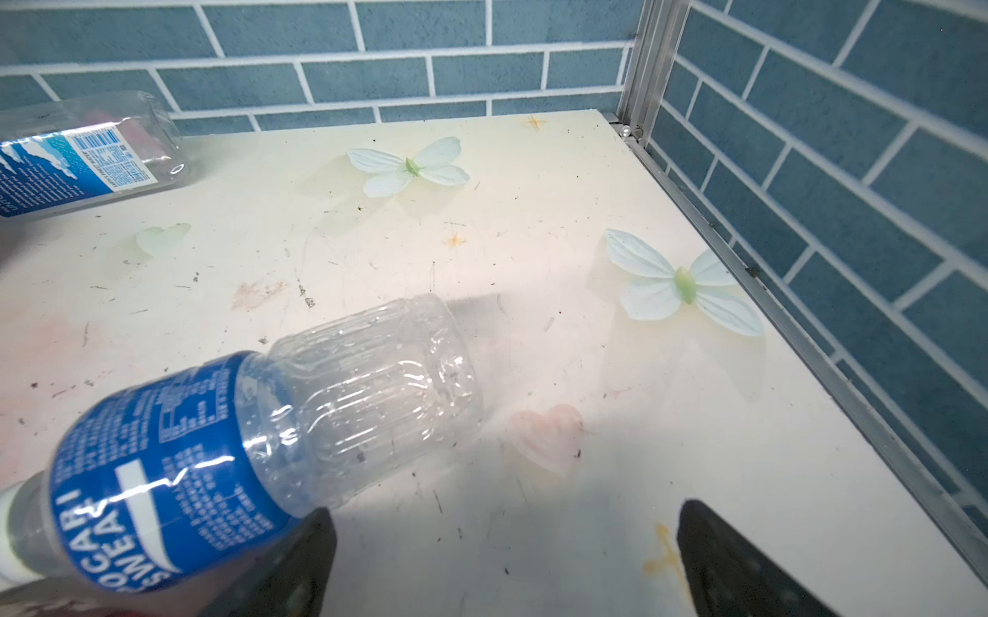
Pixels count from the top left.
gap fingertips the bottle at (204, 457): 8.6 centimetres
